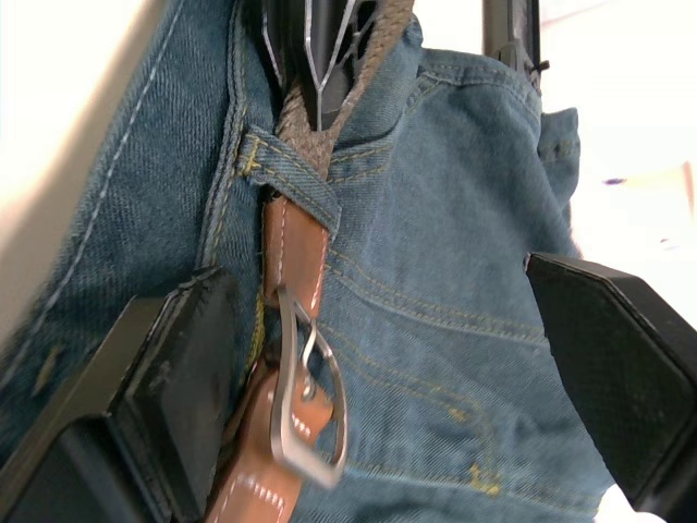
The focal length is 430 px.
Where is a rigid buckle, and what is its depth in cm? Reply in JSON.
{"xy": [291, 451], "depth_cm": 9.1}
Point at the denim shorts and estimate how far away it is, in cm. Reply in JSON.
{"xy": [451, 182], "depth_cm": 21.6}
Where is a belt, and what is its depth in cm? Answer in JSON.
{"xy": [277, 424], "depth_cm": 9.0}
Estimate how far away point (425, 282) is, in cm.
18.7
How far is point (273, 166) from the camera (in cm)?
11.1
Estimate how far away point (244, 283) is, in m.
0.109
